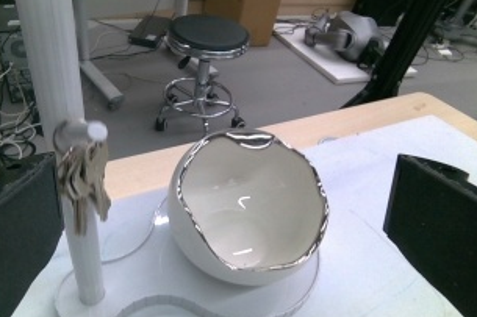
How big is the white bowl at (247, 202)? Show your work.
True span ≈ 12.7 cm
Edges: (172, 182), (322, 232)
Apparent span = √((322 - 172)² + (232 - 182)²) = 158 px
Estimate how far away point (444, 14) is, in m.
3.039
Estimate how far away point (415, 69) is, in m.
2.417
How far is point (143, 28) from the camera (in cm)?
222.8
